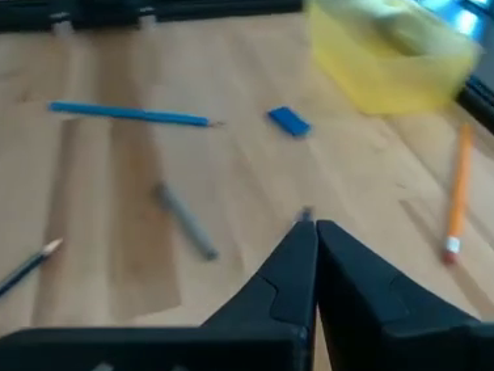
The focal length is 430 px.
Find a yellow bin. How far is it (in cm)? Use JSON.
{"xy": [374, 64], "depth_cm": 39.7}
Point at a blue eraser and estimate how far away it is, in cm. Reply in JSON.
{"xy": [295, 126], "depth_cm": 41.1}
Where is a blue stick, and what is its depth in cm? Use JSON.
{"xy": [133, 113], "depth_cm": 41.8}
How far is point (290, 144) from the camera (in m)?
0.397
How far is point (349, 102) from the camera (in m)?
0.460
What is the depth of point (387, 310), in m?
0.063
